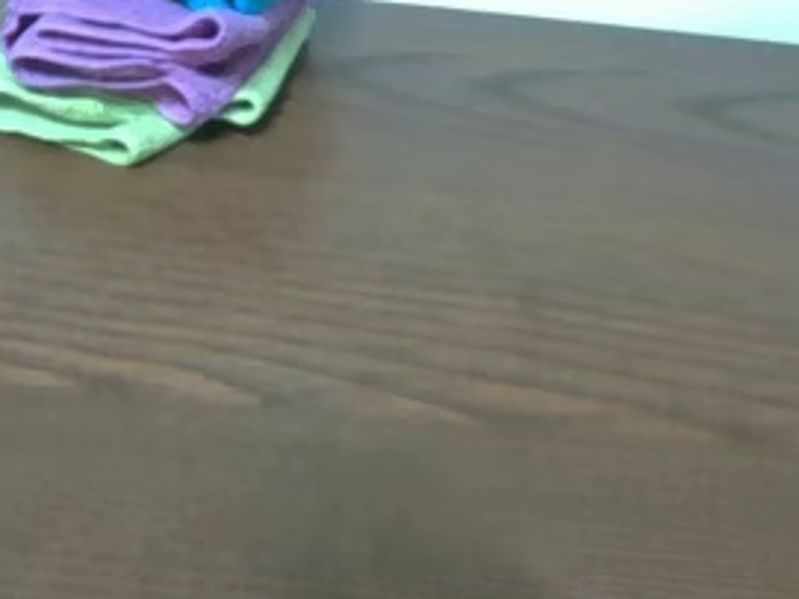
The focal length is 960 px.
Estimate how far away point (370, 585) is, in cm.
27.5
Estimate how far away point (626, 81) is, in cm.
53.7
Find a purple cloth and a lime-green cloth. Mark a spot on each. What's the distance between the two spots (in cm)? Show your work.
Purple cloth: at (92, 36), depth: about 41.0 cm
Lime-green cloth: at (113, 128), depth: about 42.1 cm
Gap in the image plane: about 3.7 cm
Depth gap = 42.1 - 41.0 = 1.1 cm
Total distance = sqrt(gap in the image plane^2 + depth gap^2) = sqrt(3.7^2 + 1.1^2) = 3.9 cm
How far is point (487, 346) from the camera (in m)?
0.357
